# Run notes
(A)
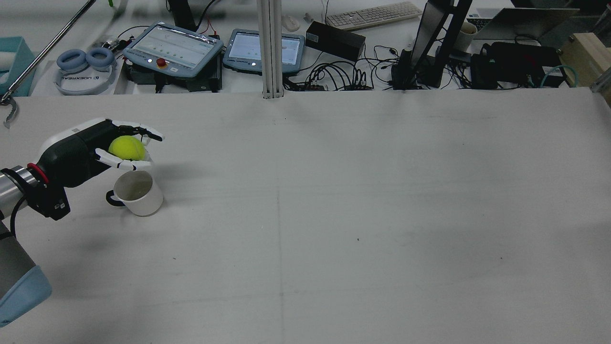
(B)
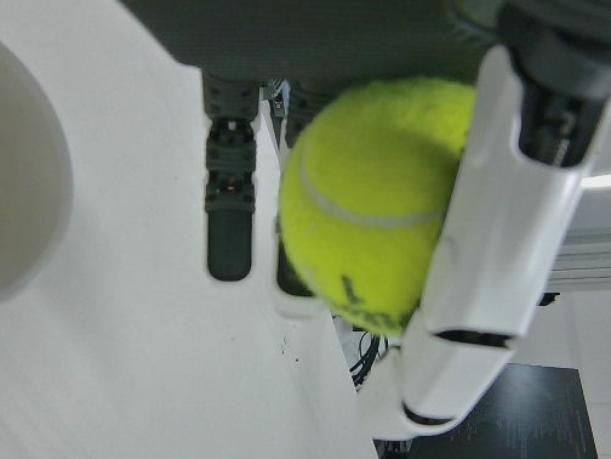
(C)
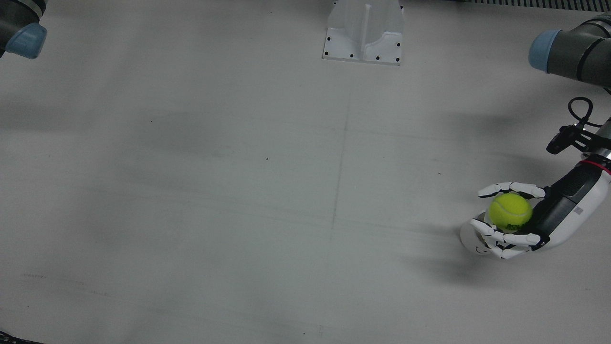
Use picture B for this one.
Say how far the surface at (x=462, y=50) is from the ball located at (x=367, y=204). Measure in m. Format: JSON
{"value_m": 0.031}
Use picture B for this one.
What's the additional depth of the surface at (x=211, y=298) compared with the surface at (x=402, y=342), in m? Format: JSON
{"value_m": 0.363}
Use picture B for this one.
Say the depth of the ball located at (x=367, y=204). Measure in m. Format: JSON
{"value_m": 0.101}
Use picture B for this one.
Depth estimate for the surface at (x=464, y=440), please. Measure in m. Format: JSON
{"value_m": 1.048}
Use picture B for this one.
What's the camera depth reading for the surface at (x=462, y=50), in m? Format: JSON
{"value_m": 0.094}
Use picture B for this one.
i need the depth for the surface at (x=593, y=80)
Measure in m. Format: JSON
{"value_m": 0.068}
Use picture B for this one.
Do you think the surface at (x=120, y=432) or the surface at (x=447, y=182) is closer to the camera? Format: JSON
{"value": "surface at (x=447, y=182)"}
